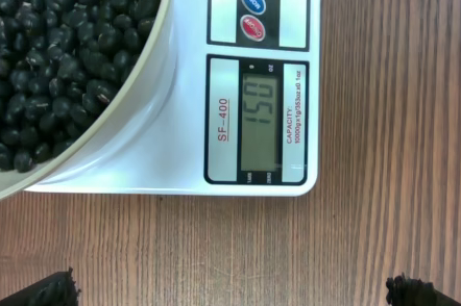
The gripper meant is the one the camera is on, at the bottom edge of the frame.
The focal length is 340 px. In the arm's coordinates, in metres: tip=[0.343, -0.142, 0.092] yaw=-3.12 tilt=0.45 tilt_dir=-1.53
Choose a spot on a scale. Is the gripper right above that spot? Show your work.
Scale: pixel (227, 143)
Where the gripper would land: (242, 229)
Gap right in the picture ≈ -0.008 m
Gap up in the picture ≈ 0.049 m
Picture right, in the arm's axes = (cos(yaw), sin(yaw)) = (cos(-3.12), sin(-3.12)) = (-1.000, -0.022)
Picture up, in the arm's axes = (-sin(yaw), cos(yaw)) = (0.022, -1.000)
Move = gap right × picture right + gap up × picture up = -0.008 × (-1.000, -0.022) + 0.049 × (0.022, -1.000) = (0.009, -0.049) m
Goal = tip + move = (0.343, -0.142) + (0.009, -0.049) = (0.352, -0.191) m
Length of the move = √(0.009² + (-0.049)²) = 0.050 m
Lined up (within 0.02 m)? 0.050 ≥ 0.02, so no
